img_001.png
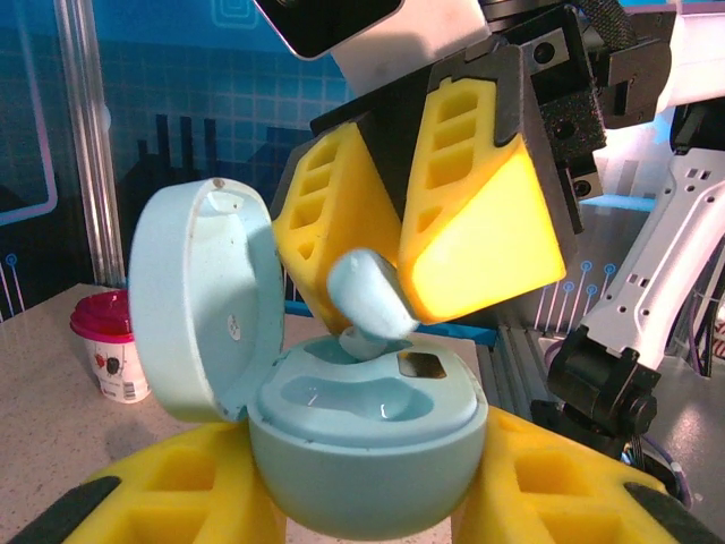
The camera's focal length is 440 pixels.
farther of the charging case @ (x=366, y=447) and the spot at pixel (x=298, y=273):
the spot at pixel (x=298, y=273)
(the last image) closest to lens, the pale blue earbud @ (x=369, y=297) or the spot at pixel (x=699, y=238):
the pale blue earbud @ (x=369, y=297)
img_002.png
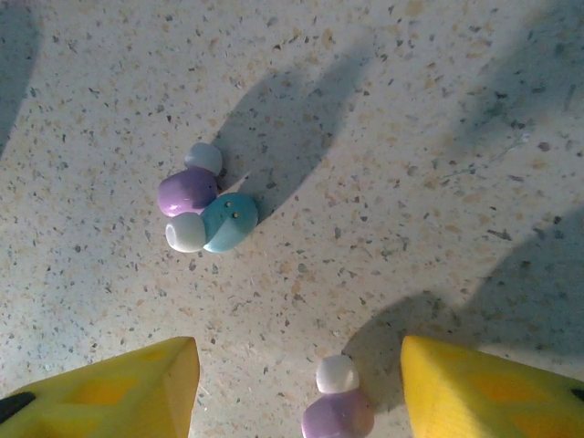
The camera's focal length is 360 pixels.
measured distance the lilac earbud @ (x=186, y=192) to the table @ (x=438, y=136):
73 mm
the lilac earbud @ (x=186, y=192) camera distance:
109 mm
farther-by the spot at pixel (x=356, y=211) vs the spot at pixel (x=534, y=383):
37 mm
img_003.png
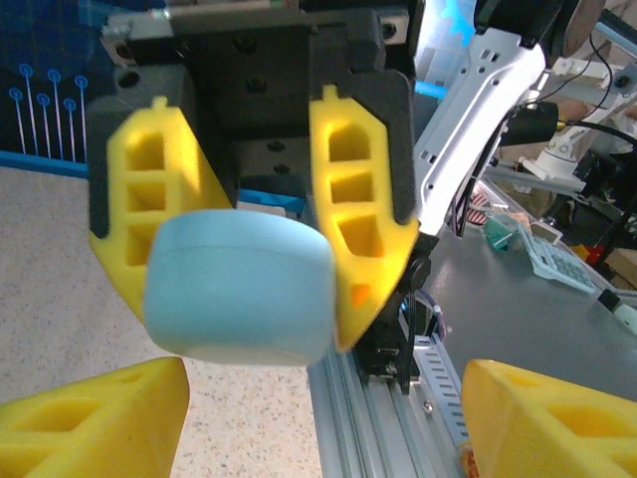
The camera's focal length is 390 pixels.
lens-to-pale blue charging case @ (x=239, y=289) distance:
66 mm
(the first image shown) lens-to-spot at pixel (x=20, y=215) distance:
658 mm
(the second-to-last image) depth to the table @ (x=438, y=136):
93 mm
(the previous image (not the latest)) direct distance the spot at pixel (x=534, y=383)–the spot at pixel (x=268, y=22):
115 mm
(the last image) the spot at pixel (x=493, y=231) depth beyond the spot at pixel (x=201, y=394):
425 mm
